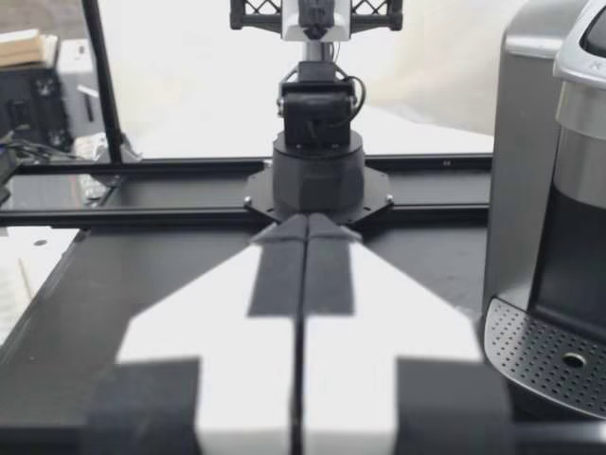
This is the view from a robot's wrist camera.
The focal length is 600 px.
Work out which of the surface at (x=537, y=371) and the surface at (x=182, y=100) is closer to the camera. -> The surface at (x=537, y=371).
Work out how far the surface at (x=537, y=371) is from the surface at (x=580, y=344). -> 63 mm.
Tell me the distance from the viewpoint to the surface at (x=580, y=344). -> 544 mm.
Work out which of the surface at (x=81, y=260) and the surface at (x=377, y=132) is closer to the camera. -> The surface at (x=81, y=260).
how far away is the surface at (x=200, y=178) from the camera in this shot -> 930 mm.
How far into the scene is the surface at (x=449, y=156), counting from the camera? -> 939 mm.
